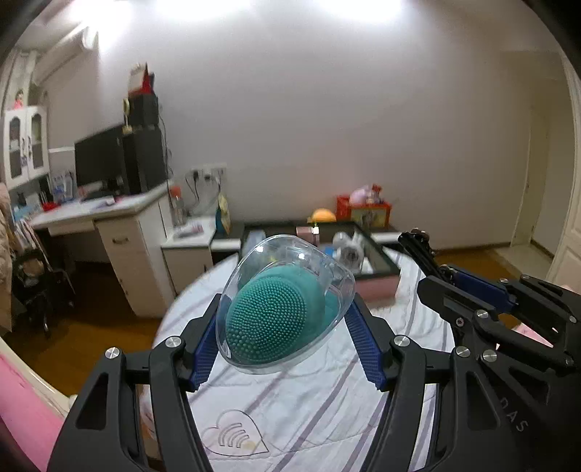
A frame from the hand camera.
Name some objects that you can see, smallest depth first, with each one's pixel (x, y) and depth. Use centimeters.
- teal silicone face brush: [281, 309]; 8.9 cm
- white desk: [132, 230]; 90.5 cm
- black computer tower: [145, 166]; 101.1 cm
- orange ball: [322, 215]; 124.9 cm
- plastic bottle: [178, 211]; 129.9 cm
- red box: [376, 216]; 134.1 cm

